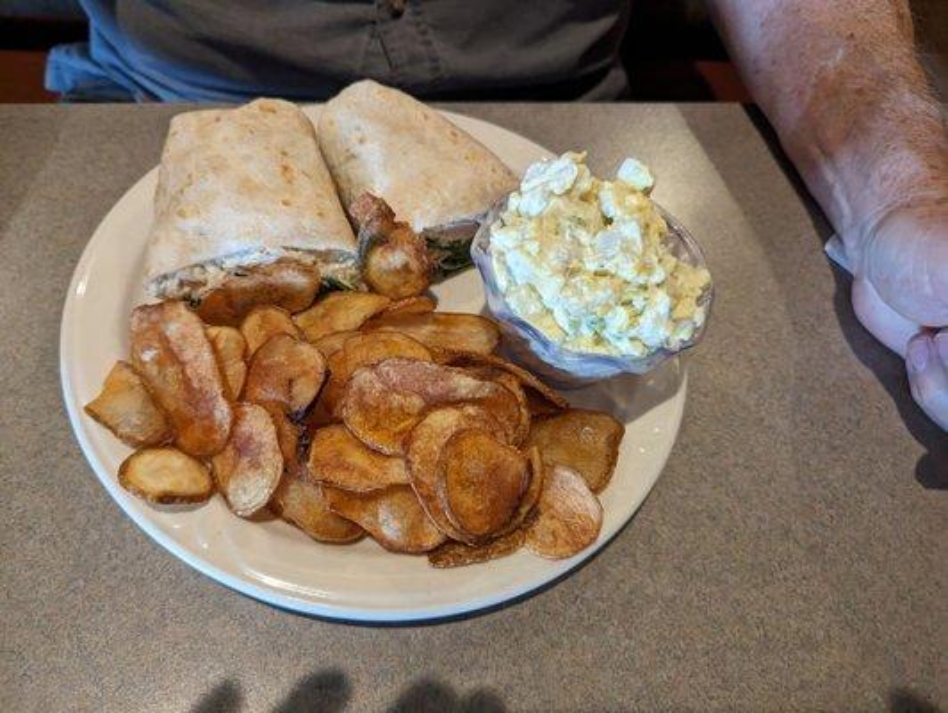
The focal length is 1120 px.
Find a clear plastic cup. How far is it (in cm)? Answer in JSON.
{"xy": [558, 355], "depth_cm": 47.1}
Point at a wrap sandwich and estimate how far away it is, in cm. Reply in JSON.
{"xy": [246, 209], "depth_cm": 51.2}
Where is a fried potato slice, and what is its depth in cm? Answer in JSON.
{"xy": [410, 396], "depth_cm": 44.8}
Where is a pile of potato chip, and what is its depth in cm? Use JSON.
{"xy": [359, 425], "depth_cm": 44.2}
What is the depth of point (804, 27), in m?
0.64
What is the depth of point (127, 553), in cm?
46.3
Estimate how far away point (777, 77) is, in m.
0.65
